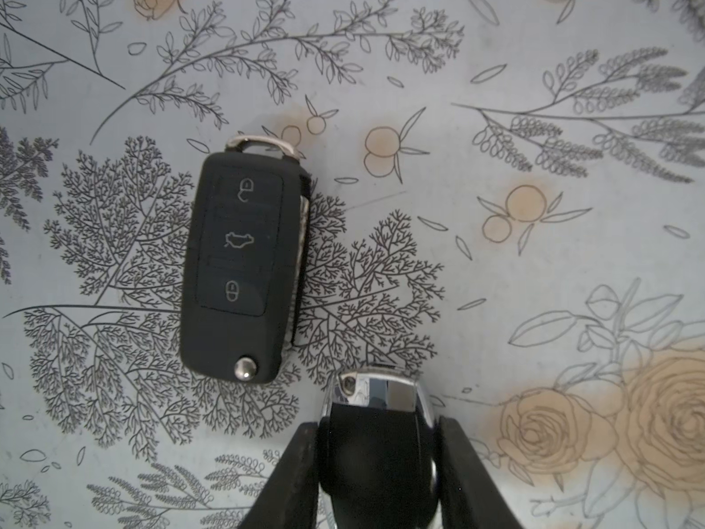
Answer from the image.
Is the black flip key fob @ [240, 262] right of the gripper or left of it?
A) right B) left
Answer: B)
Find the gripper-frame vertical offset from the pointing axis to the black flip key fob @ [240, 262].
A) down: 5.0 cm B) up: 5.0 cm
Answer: B)
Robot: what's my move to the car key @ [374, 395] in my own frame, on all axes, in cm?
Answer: Right: 0.0 cm, up: 1.8 cm, back: 0.1 cm
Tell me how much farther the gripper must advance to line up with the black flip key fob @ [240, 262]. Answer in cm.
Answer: 1.3 cm
